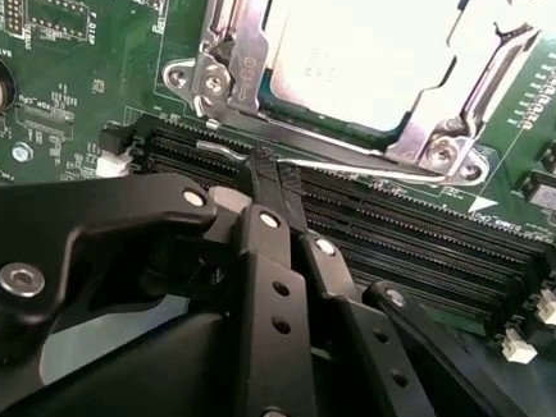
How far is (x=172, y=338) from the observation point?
0.257 ft

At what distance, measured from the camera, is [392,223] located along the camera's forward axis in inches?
6.81

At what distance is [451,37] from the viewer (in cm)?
13.3

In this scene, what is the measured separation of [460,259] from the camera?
0.176 metres

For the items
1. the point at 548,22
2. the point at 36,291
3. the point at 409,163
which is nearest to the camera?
the point at 36,291

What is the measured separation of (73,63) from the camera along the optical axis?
157 mm

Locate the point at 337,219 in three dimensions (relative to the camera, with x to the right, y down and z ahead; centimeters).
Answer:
(2.0, 0.4, 17.5)

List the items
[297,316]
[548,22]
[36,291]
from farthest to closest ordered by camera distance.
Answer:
1. [548,22]
2. [297,316]
3. [36,291]

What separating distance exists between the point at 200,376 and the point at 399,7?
102mm

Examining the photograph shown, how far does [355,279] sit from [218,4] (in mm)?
106

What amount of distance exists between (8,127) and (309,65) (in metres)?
0.111

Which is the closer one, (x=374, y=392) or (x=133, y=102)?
(x=374, y=392)

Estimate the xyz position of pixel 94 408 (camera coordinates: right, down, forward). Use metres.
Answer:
(-0.023, 0.025, 0.061)

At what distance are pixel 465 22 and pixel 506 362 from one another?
0.413ft

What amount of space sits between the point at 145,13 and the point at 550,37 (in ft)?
0.357

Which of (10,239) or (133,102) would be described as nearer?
(10,239)

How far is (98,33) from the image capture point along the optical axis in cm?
15.1

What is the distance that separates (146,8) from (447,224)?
0.377ft

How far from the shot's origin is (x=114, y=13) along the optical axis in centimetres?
14.7

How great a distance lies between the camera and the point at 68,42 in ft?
0.504

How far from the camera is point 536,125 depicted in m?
0.150

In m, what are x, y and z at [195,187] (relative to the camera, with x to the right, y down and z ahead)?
(-0.019, -0.005, 0.115)

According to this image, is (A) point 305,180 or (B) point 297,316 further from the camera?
(A) point 305,180
